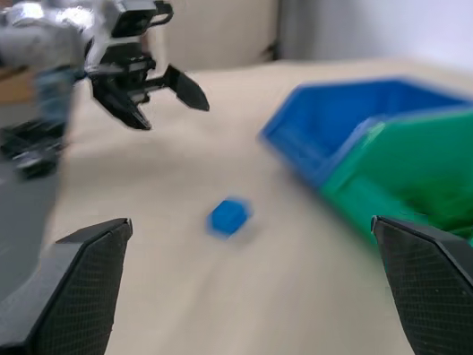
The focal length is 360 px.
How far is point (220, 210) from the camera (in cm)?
28.2
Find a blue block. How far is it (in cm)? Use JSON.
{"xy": [322, 119], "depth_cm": 37.9}
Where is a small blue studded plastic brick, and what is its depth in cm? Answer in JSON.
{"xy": [230, 214], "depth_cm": 27.7}
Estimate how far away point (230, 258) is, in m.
0.258
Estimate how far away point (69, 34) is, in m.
0.345
